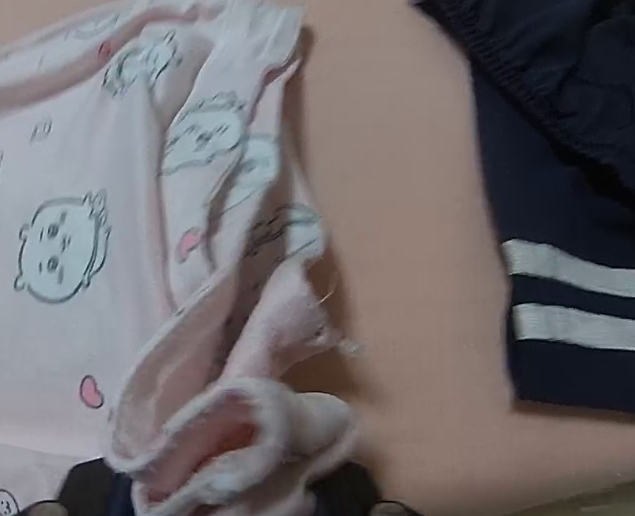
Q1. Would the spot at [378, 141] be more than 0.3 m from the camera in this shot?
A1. No

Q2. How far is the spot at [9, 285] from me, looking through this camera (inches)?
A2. About 5.5 in from the camera.

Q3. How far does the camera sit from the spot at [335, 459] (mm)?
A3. It's 87 mm away.

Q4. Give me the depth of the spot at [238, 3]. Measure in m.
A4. The spot at [238, 3] sits about 0.200 m away.

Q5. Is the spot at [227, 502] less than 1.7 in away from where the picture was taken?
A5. No

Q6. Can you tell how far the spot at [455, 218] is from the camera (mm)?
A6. 170 mm.

